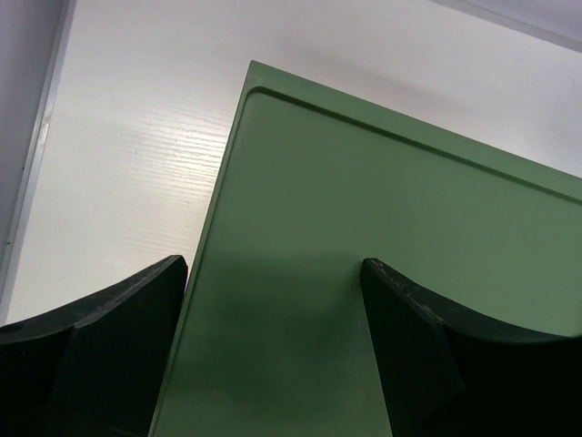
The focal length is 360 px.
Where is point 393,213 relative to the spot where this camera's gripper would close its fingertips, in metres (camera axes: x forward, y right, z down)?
(0.006, 0.052, -0.022)

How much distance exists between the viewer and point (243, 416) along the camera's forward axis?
0.449ft

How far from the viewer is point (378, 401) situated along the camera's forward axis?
0.495 ft

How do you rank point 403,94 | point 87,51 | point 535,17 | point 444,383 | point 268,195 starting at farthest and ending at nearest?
point 535,17 → point 403,94 → point 87,51 → point 268,195 → point 444,383

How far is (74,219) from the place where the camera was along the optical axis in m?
0.331

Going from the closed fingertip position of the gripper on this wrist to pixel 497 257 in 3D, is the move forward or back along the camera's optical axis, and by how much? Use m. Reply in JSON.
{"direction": "forward", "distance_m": 0.022}

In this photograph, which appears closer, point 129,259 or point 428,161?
point 428,161

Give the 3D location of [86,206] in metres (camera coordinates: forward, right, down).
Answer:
(0.333, -0.189, -0.017)

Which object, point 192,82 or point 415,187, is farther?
point 192,82

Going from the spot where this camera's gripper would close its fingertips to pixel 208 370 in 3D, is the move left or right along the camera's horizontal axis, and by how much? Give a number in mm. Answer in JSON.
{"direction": "left", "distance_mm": 24}

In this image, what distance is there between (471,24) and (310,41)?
20.5 centimetres

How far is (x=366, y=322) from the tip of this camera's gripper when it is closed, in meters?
0.046

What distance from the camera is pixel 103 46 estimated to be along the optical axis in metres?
0.339

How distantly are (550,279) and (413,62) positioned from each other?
309mm

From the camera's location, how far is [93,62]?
0.337 meters

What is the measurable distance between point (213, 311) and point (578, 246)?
188 millimetres

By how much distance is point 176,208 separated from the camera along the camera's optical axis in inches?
13.71

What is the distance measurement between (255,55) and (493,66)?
11.31 inches

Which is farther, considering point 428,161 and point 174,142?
point 174,142

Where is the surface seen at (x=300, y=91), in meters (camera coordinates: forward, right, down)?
(0.142, 0.005, -0.053)

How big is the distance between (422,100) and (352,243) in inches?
12.63

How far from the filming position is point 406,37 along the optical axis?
1.320 feet

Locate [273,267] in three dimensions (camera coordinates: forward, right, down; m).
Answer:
(0.139, -0.005, 0.017)

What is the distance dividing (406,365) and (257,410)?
0.070 meters

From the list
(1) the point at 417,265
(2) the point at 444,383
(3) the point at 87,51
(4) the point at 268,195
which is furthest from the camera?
(3) the point at 87,51

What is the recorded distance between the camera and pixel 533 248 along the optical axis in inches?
6.98

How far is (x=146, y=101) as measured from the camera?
13.61 inches
